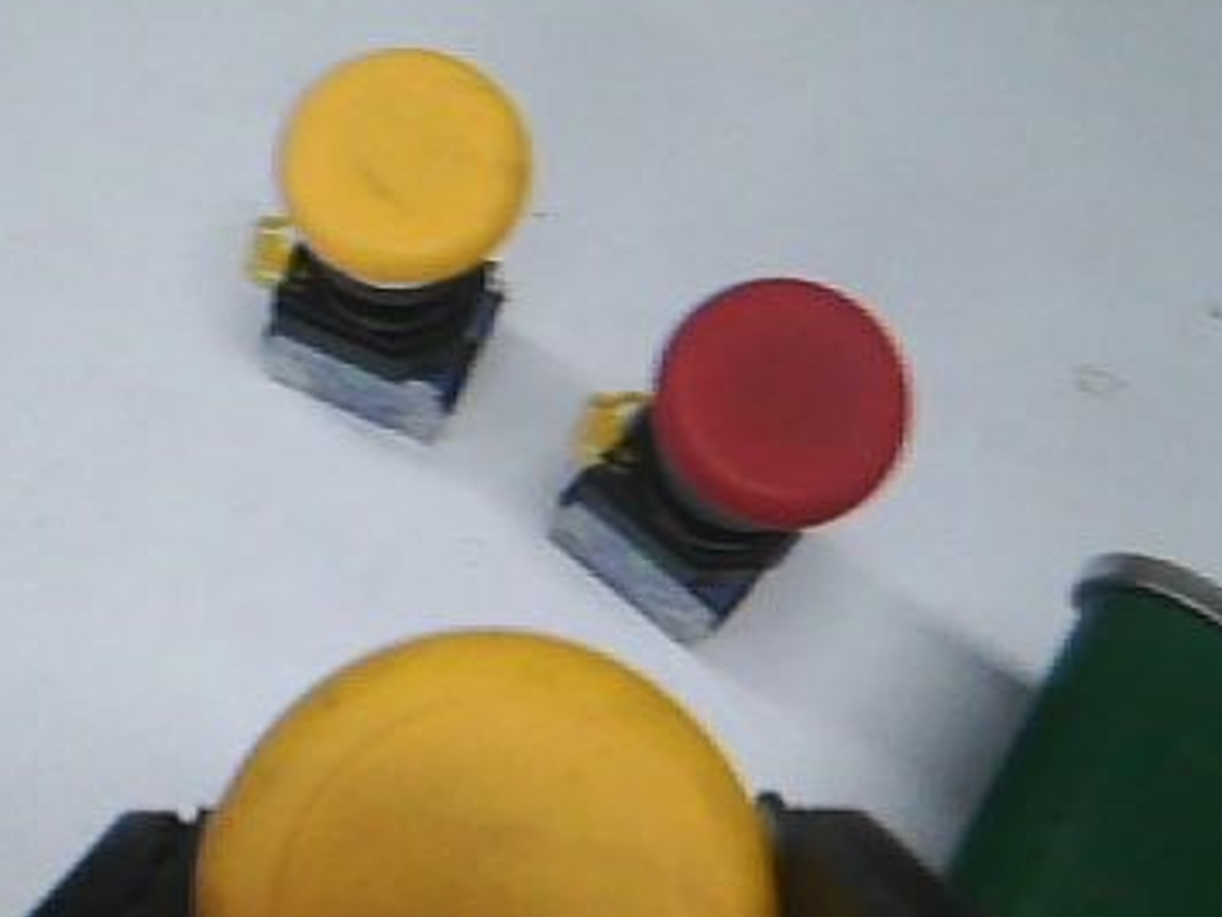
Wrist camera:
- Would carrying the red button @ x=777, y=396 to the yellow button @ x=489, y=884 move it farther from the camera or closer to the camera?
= closer
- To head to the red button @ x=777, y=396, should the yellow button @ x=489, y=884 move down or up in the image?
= up
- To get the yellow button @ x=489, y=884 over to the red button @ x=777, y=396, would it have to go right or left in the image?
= right
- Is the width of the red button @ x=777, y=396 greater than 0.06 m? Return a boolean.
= False
